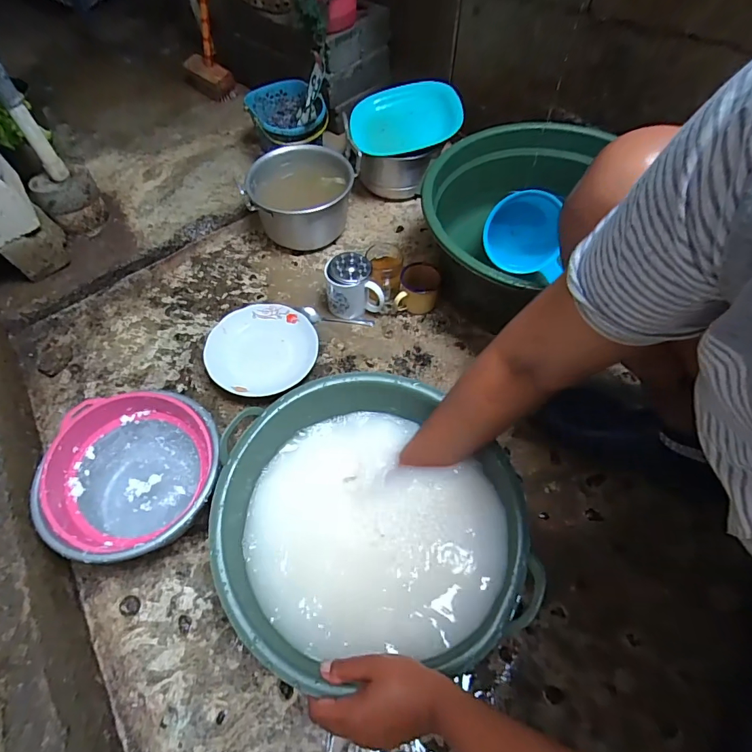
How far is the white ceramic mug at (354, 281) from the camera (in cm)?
80.7
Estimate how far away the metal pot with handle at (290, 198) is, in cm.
91.1
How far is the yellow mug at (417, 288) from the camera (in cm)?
81.5
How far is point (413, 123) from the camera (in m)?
0.953
